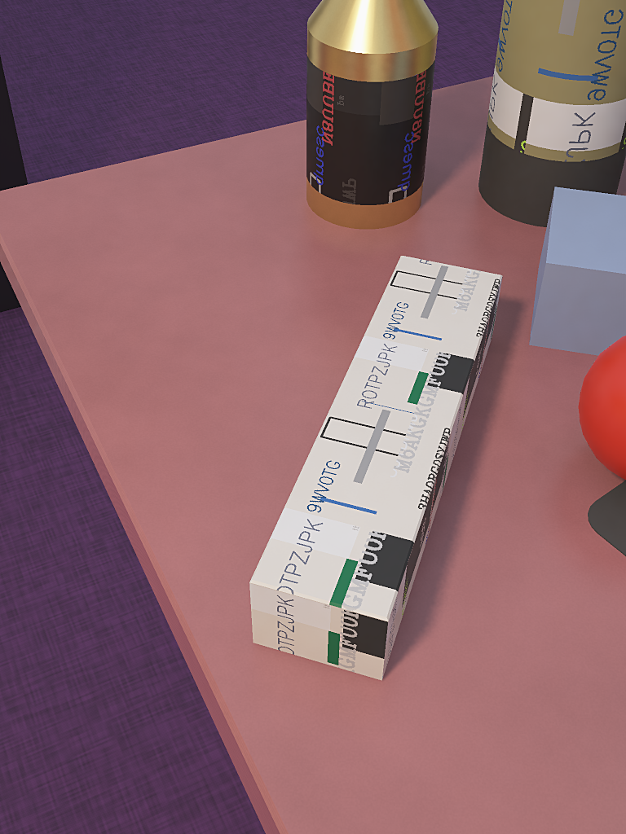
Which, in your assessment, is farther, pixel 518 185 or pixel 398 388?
pixel 518 185

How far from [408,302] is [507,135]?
143 millimetres

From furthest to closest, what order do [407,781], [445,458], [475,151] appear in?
[475,151] > [445,458] > [407,781]

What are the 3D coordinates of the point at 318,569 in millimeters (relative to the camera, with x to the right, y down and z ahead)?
(2, 50, 333)

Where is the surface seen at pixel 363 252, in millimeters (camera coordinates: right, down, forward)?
(26, -85, 525)

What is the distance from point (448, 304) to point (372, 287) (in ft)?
0.251

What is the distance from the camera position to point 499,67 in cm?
51.3

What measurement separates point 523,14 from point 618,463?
23.0 centimetres

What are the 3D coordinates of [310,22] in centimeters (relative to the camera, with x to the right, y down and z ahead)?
(-0.1, -19.2, 49.1)

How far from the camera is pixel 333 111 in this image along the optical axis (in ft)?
1.636

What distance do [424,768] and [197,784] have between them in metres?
0.885

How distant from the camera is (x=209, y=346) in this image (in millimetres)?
470

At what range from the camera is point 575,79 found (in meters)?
0.484

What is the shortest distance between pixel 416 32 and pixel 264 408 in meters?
0.195

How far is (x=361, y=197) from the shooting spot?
52.6cm

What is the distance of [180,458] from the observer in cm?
41.8

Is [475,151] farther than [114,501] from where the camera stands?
Yes

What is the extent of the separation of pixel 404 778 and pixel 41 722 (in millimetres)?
970

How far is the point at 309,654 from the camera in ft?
1.140

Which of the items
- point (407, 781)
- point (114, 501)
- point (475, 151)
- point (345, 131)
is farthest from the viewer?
point (475, 151)

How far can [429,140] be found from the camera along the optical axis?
0.609 m

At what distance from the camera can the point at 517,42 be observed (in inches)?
19.33

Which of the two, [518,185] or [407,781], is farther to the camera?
[518,185]
